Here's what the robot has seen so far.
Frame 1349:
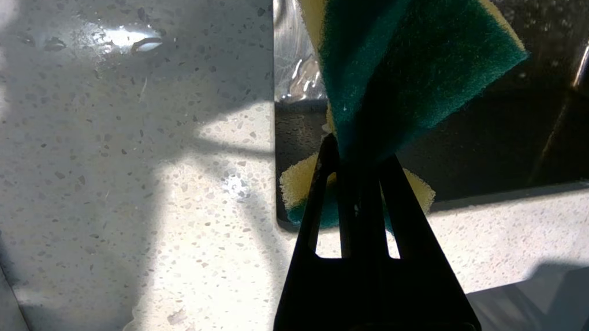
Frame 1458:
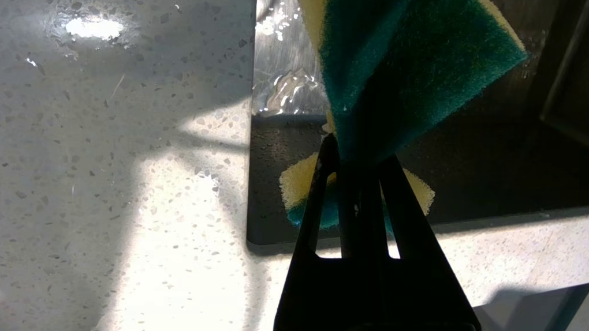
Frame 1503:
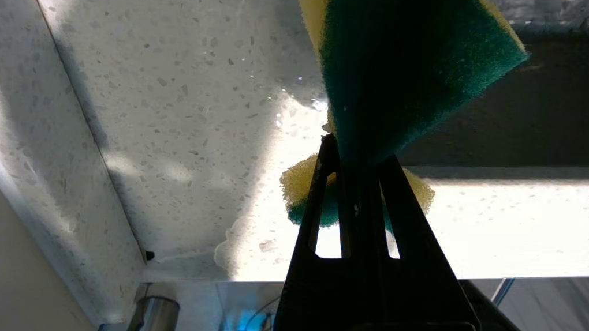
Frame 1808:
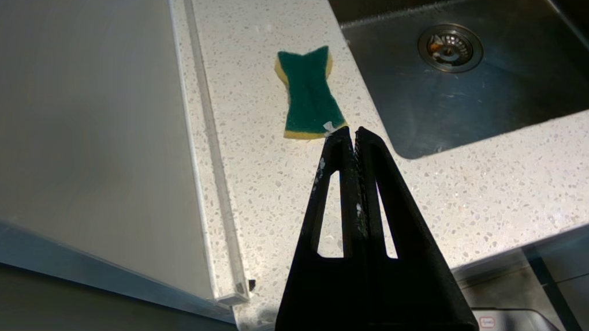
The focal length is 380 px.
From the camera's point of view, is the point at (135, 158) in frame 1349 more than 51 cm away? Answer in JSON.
{"value": false}

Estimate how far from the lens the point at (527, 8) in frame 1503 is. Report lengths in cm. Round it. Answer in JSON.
{"value_cm": 34}

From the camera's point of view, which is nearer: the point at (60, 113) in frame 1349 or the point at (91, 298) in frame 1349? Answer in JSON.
{"value": "point at (60, 113) in frame 1349"}

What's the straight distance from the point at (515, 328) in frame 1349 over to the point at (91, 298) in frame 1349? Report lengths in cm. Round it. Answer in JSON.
{"value_cm": 74}

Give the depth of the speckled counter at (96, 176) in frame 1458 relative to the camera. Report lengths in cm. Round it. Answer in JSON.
{"value_cm": 20}

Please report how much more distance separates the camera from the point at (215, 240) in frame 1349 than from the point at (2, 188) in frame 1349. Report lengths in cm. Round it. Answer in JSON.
{"value_cm": 4}

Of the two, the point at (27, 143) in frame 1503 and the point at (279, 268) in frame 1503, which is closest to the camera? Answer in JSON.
{"value": "point at (27, 143) in frame 1503"}

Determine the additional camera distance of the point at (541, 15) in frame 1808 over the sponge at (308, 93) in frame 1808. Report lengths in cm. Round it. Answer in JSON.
{"value_cm": 29}

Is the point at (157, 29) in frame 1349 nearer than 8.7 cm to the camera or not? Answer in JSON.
{"value": false}

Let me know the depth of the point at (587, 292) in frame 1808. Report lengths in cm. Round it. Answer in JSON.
{"value_cm": 76}

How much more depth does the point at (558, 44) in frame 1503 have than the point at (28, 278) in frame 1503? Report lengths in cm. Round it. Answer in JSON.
{"value_cm": 17}

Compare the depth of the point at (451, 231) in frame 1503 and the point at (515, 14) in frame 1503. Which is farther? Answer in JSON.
{"value": "point at (515, 14) in frame 1503"}

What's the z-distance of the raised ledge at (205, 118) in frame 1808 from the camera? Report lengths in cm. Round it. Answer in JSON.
{"value_cm": 35}

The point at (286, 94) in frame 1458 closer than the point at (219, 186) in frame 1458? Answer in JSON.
{"value": false}

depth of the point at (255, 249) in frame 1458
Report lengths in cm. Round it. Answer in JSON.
{"value_cm": 25}

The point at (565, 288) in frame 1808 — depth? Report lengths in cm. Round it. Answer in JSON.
{"value_cm": 82}

